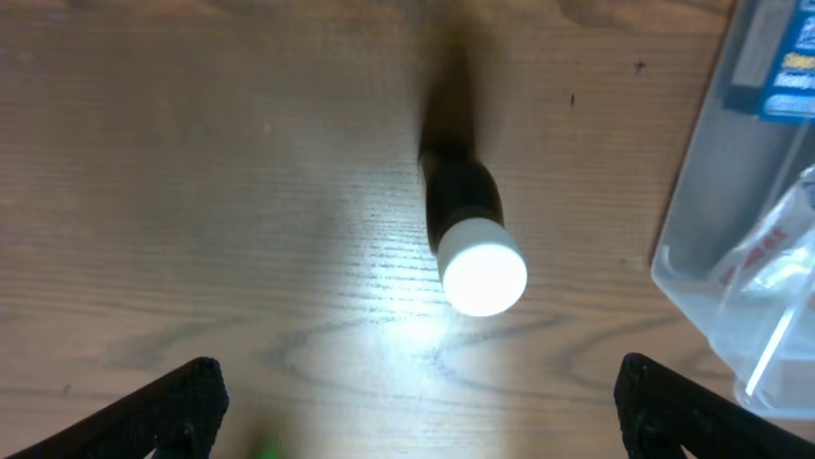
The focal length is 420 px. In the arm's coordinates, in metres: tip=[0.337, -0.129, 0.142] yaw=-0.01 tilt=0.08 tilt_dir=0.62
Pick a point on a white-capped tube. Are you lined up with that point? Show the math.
White-capped tube: at (478, 249)
Spot straight below the gripper: (392, 182)
Error right in the picture ≈ 0.026 m
Error up in the picture ≈ 0.009 m (as if seen from straight overhead; perspective puts the point's pixel below the landing spot)
Picture right, in the arm's axes = (cos(yaw), sin(yaw)) = (cos(-0.01), sin(-0.01)) = (1.000, -0.010)
Picture up, in the arm's axes = (-sin(yaw), cos(yaw)) = (0.010, 1.000)
Move = error right × picture right + error up × picture up = 0.026 × (1.000, -0.010) + 0.009 × (0.010, 1.000) = (0.026, 0.009) m
Goal = tip + move = (0.337, -0.129) + (0.026, 0.009) = (0.363, -0.120) m
Distance to move = √(0.026² + 0.009²) = 0.028 m
Lined up (within 0.02 m)? 0.028 ≥ 0.02, so no
